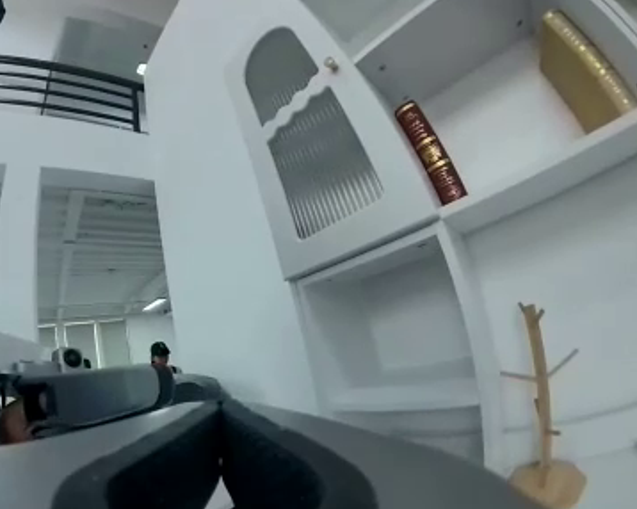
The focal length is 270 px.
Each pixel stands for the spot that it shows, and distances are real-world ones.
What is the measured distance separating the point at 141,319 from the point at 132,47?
17.588 feet

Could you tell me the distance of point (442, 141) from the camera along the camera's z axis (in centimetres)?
61.2

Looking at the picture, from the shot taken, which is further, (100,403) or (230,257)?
(230,257)

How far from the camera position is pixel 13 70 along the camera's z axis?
1010 mm

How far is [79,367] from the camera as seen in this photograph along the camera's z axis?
13.9 centimetres

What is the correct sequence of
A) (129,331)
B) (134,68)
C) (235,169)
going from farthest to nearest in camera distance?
1. (129,331)
2. (134,68)
3. (235,169)

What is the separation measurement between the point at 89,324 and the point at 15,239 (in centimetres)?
505.1

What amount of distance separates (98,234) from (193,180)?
170.3 centimetres

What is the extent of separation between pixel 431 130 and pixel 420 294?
0.345m

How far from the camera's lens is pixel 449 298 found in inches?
23.79

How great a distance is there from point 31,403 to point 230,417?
0.138 meters

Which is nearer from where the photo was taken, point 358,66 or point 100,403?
point 100,403

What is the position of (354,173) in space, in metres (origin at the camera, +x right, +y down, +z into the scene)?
(0.064, -0.134, 0.460)

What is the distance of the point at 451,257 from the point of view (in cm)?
38.8

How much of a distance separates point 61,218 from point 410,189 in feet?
8.550

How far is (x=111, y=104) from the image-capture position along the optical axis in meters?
1.656

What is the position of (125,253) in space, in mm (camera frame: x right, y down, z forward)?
(-2239, -39, 2600)

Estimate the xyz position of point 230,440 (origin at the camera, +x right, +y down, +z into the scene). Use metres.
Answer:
(-0.030, 0.073, 0.087)

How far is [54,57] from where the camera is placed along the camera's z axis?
147.1cm

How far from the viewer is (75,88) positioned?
4.781 feet

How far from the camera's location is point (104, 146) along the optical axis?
1.345 meters

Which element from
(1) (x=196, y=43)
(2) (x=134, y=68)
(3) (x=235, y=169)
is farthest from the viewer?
(2) (x=134, y=68)

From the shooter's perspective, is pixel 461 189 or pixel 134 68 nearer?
pixel 461 189
